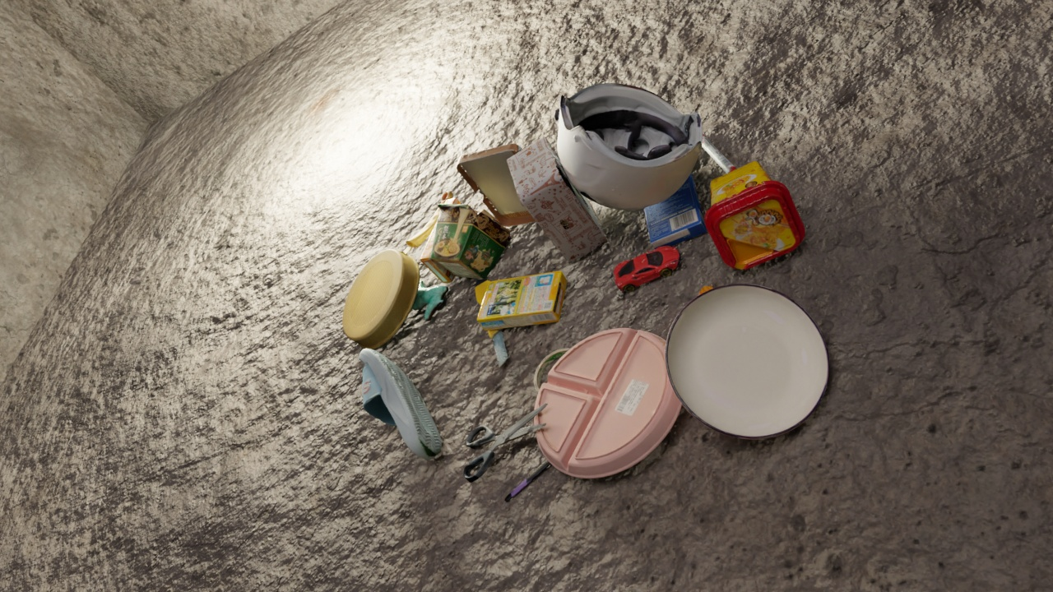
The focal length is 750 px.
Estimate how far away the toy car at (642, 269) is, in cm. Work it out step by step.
Edges: (614, 281), (679, 253)
Actual size ≈ 10.9 cm
Apparent size = sqrt((679 - 614)^2 + (281 - 253)^2) = 71 px
Distance = focal length * actual size / apparent size = 750 * 10.9 / 71 = 115.1 cm
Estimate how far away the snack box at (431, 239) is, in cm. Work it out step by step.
Edges: (450, 191), (444, 283)
Actual size ≈ 17.6 cm
Apparent size = sqrt((450 - 444)^2 + (283 - 191)^2) = 92 px
Distance = focal length * actual size / apparent size = 750 * 17.6 / 92 = 143.5 cm
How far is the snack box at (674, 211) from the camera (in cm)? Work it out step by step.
Edges: (688, 177), (704, 233)
Actual size ≈ 9.3 cm
Apparent size = sqrt((704 - 688)^2 + (233 - 177)^2) = 58 px
Distance = focal length * actual size / apparent size = 750 * 9.3 / 58 = 120.3 cm
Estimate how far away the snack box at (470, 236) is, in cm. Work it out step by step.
Edges: (433, 241), (508, 241)
Actual size ≈ 13.7 cm
Apparent size = 508 - 433 = 75 px
Distance = focal length * actual size / apparent size = 750 * 13.7 / 75 = 137.0 cm
